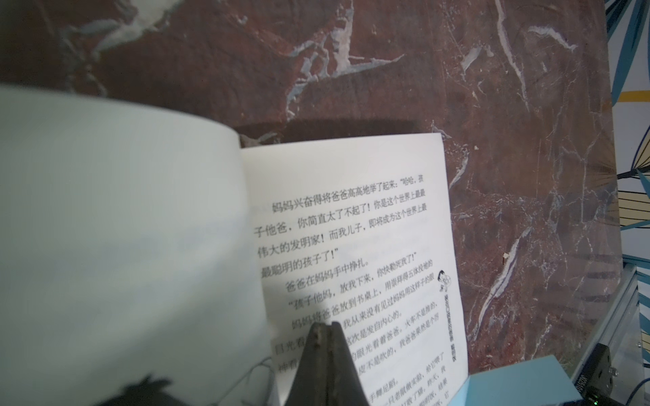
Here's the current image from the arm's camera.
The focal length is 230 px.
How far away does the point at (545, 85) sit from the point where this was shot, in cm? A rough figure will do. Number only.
24
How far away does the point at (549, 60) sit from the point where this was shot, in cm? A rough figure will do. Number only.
25
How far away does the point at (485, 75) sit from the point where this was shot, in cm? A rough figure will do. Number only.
19
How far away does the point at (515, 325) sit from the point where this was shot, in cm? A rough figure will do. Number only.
22
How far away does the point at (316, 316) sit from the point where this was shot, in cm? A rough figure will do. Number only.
10
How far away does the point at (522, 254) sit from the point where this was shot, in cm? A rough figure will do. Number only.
23
